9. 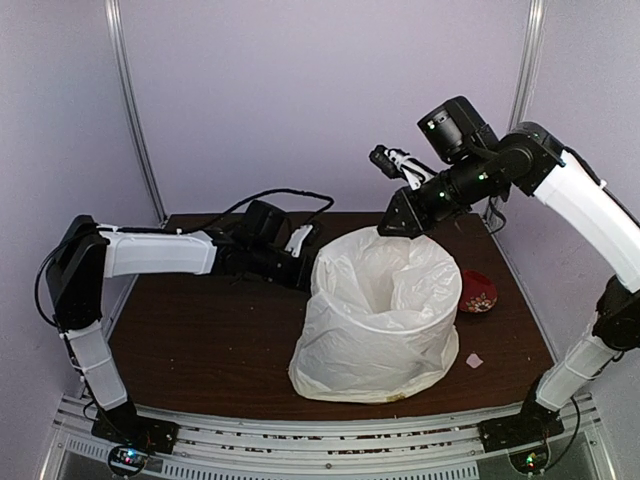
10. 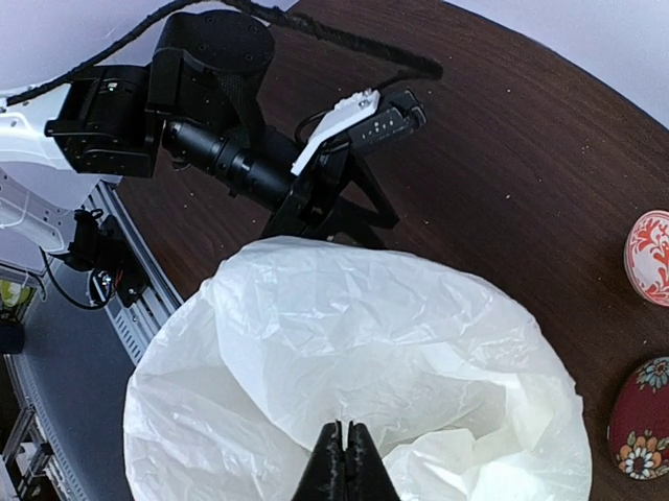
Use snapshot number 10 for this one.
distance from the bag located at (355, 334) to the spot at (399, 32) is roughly 57.4cm
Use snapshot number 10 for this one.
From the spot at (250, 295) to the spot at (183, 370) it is 6.3cm.
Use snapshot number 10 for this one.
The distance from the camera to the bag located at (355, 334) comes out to 15.8cm.
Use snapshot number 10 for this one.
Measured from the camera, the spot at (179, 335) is 17.4cm away.
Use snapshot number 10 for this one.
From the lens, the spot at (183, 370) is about 17.4cm away.
